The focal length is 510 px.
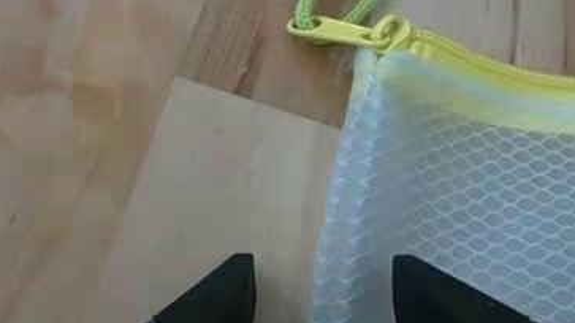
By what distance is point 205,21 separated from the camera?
0.127 meters

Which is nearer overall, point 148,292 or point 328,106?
point 148,292

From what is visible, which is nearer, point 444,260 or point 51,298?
point 51,298

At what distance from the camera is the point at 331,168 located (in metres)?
0.121

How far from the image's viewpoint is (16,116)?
0.357 feet

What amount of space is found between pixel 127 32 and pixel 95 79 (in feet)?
0.047

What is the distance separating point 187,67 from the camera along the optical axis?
0.122m

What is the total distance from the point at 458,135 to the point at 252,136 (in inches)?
2.07

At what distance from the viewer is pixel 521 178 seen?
130 mm

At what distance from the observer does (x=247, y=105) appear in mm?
122

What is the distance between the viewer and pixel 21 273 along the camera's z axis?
0.323 ft

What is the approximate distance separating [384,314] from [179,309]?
0.176 ft

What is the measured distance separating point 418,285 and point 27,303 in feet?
0.242

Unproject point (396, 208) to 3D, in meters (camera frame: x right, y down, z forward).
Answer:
(0.026, 0.011, 0.121)

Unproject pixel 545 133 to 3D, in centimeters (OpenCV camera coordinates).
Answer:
(6.7, -0.7, 13.5)

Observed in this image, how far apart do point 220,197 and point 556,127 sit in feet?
0.295

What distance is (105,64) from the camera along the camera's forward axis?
118 millimetres

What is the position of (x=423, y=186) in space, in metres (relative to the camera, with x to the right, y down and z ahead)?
(0.033, 0.006, 0.125)

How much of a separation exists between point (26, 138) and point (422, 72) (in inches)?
3.65

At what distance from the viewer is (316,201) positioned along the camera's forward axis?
0.117 metres
